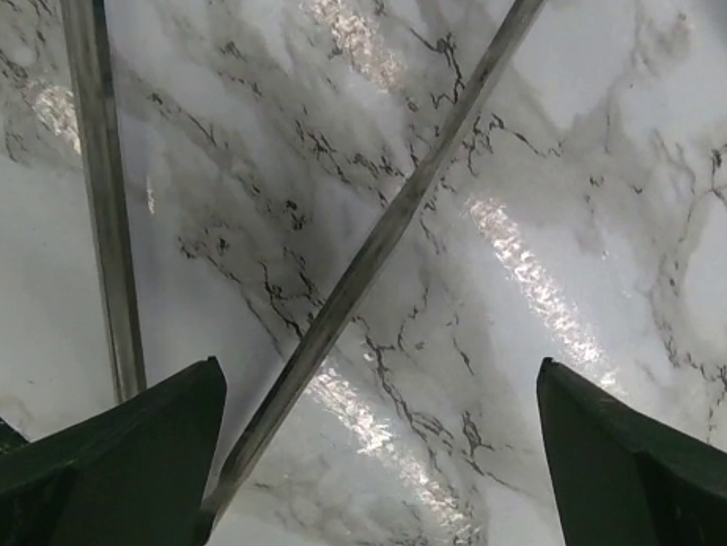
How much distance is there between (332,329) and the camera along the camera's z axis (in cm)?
18.0

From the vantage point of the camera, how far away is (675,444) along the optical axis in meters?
0.089

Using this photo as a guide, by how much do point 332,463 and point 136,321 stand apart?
0.073m

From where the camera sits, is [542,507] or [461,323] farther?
[542,507]

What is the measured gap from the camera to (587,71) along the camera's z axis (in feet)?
0.553

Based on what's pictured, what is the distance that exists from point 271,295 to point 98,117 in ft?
0.204

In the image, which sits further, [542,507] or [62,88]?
[542,507]

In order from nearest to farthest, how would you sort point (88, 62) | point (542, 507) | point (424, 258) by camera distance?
1. point (88, 62)
2. point (424, 258)
3. point (542, 507)

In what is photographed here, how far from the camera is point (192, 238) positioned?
16.9 cm

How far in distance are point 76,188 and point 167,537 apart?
0.092 m

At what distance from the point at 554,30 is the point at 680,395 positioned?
12.7 cm

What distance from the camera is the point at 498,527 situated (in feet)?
0.678

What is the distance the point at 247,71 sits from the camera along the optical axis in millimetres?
159

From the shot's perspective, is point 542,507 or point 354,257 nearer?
point 354,257

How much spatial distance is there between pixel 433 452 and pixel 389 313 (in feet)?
0.165

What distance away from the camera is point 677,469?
7.8 centimetres

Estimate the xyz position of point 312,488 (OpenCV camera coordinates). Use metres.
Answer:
(-0.016, 0.068, 0.194)

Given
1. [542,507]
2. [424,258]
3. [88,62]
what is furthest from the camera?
[542,507]

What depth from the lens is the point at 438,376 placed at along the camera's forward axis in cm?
18.8

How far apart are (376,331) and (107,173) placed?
8.3 centimetres

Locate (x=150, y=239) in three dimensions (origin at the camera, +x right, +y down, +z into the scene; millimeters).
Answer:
(-56, -9, 168)

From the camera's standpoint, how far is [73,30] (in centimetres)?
15.2

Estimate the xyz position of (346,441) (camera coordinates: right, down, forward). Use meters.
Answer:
(-0.005, 0.053, 0.191)
